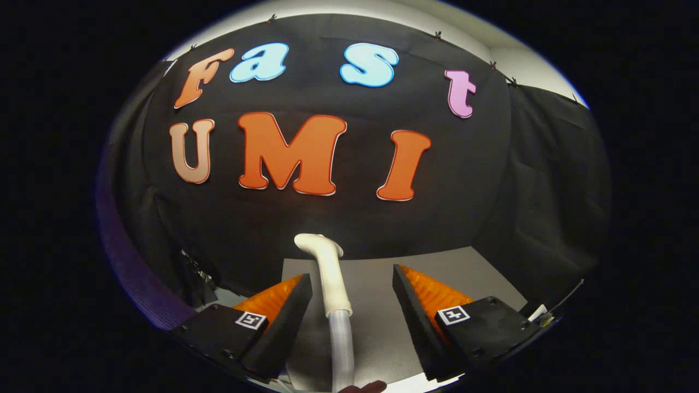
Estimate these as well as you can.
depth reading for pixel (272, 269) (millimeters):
748
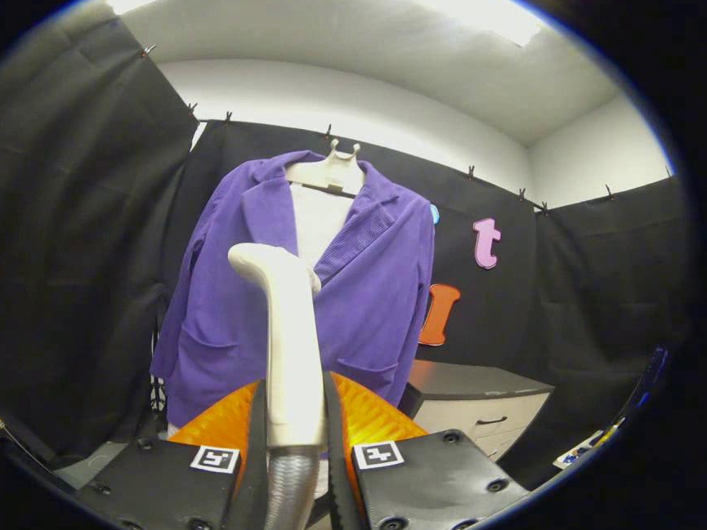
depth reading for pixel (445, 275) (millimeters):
1212
